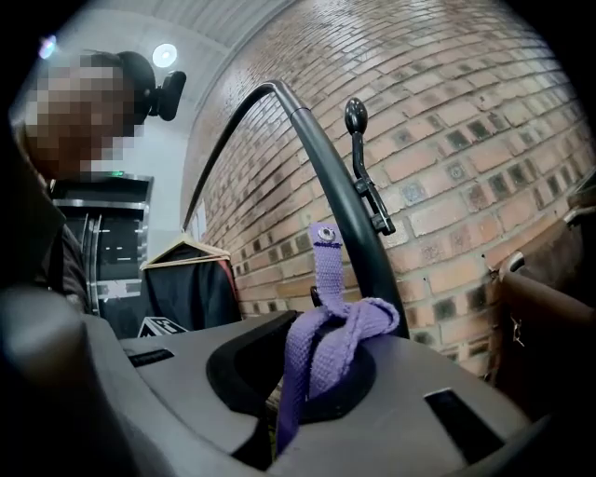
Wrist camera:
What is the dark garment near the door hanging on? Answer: The dark garment is hanging on a light wooden-looking hanger.
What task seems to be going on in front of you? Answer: Possibly tying or untying a purple strap
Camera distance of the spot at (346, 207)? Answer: 10.8 cm
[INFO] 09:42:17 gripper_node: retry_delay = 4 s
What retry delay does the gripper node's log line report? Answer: 4 s
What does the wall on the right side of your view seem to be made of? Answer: The wall seems to be made of bricks.
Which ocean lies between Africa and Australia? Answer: The Indian Ocean lies between Africa and Australia.
